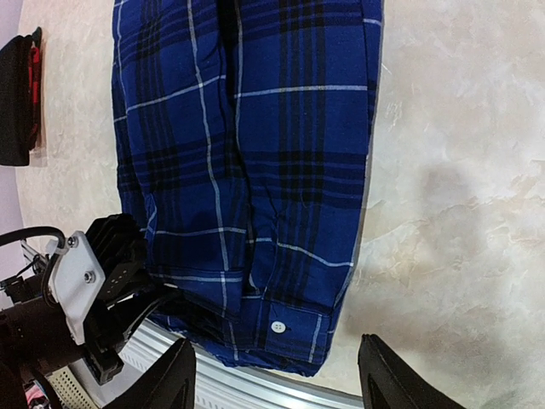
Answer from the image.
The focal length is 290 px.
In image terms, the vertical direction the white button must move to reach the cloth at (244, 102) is up.
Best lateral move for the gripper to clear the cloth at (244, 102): right.
